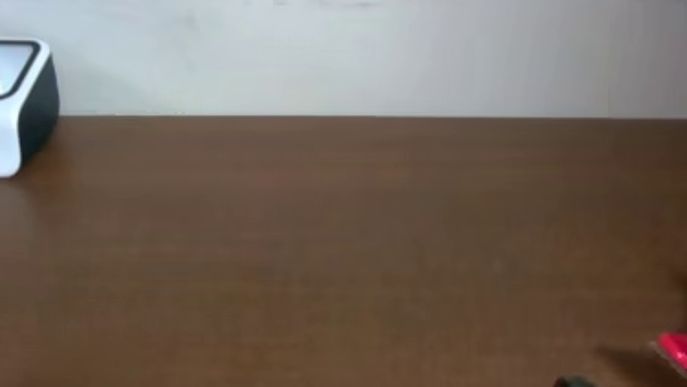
nearest to cam (pixel (517, 351)|pixel (70, 21))	Pixel (517, 351).
viewer distance to pixel (400, 120)	63.5 cm.
Euclidean distance pixel (570, 200) to pixel (409, 50)	22.0 cm.
farther from viewpoint pixel (409, 50) vs pixel (48, 356)	Pixel (409, 50).
pixel (394, 360) camera range	33.6 cm.
camera range to pixel (570, 200)	50.7 cm.
